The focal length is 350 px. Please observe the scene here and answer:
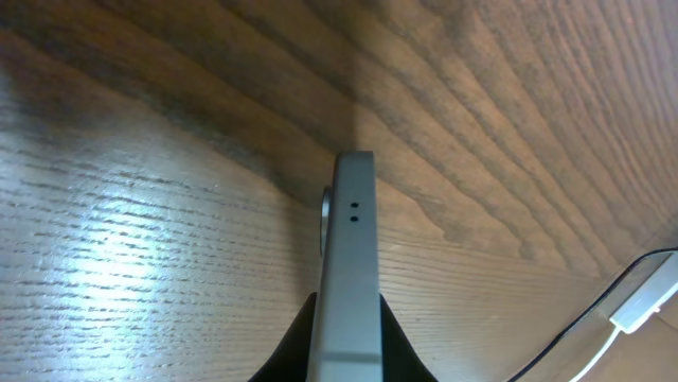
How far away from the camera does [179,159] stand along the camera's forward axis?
0.09 metres

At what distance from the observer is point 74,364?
0.347 feet

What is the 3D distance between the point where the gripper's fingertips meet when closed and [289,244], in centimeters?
3.5

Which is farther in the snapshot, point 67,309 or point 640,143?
point 640,143

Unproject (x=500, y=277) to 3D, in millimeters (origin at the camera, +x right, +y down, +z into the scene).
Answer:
(104, 57, 225)

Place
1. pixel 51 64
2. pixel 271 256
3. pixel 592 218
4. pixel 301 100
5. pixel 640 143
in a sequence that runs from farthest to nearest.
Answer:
1. pixel 592 218
2. pixel 640 143
3. pixel 271 256
4. pixel 301 100
5. pixel 51 64

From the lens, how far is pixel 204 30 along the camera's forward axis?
0.07m

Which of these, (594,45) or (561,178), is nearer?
(594,45)

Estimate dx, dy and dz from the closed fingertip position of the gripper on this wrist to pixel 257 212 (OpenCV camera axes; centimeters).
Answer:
(-2.5, -2.7, 1.2)

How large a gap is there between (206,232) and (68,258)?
3.4 cm

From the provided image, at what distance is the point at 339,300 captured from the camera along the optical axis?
0.06 metres

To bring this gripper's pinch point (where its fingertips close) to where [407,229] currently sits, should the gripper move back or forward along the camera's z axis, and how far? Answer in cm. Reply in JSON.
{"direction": "forward", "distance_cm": 5.4}

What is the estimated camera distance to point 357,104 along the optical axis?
10.4 cm

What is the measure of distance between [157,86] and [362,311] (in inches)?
2.58

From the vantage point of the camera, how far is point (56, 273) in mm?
88

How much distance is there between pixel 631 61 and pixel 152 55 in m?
0.20

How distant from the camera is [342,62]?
94 millimetres

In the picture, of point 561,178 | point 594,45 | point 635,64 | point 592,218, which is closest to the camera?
point 594,45

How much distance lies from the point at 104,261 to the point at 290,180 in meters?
0.06

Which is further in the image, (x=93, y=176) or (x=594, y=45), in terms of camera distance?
(x=594, y=45)

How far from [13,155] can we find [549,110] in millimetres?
182

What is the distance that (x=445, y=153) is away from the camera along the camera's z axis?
0.441 feet

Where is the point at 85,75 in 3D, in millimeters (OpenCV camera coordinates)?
(-52, -24, 69)

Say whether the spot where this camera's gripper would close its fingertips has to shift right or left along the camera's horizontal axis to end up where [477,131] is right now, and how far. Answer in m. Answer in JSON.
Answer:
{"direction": "right", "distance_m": 0.055}

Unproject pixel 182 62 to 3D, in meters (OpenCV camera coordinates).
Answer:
(-0.036, -0.029, 0.076)

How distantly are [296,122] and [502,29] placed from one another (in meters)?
0.08

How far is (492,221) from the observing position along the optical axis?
0.18 m
